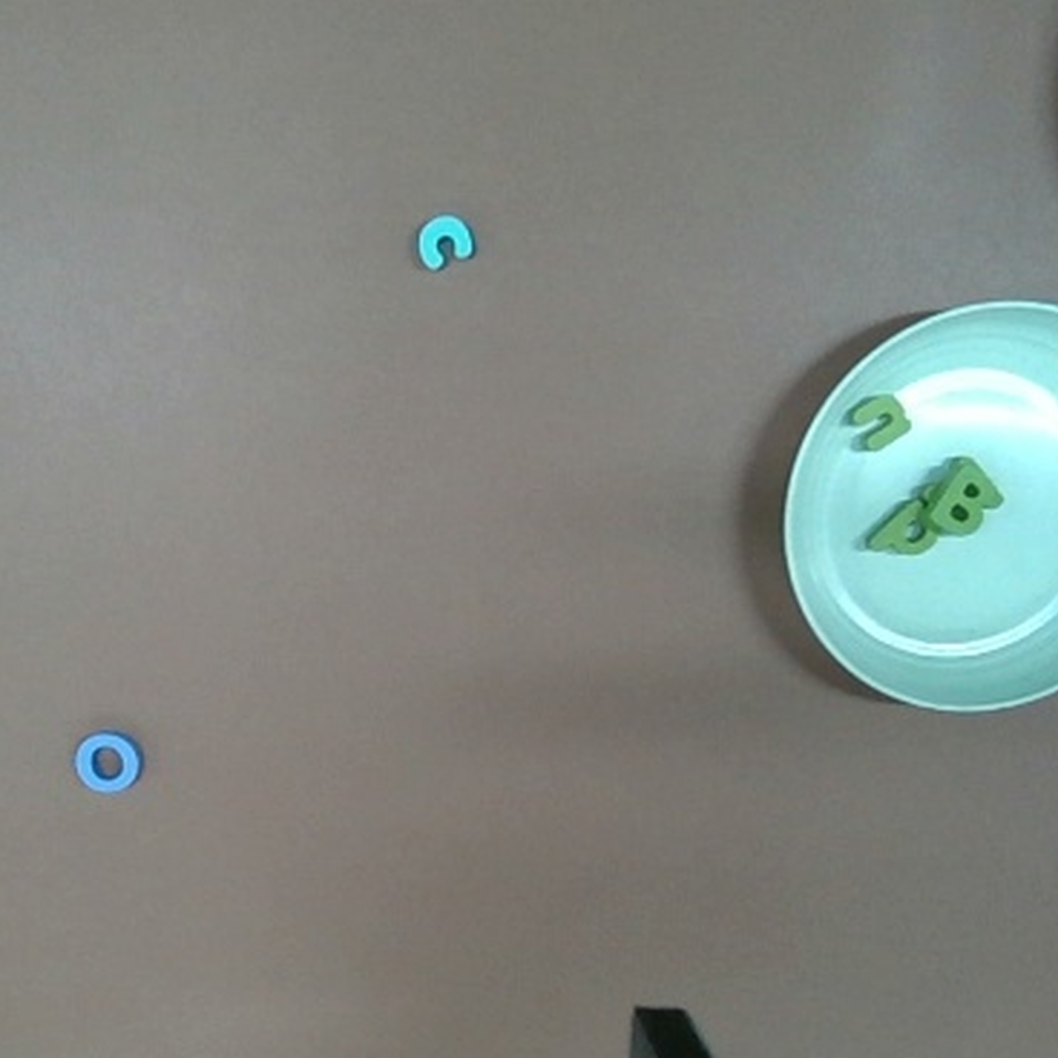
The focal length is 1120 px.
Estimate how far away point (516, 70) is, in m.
0.518
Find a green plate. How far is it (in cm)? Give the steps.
Location: (981, 553)
Edges: (990, 303), (990, 708)
Span in pixels = 708 − 303 = 405 px
Physical span ≈ 19.8 cm
Distance = focal length × physical span / span in pixels = 1120 × 19.8 / 405 = 54.8 cm
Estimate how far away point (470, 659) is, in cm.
57.9
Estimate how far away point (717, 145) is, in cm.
52.4
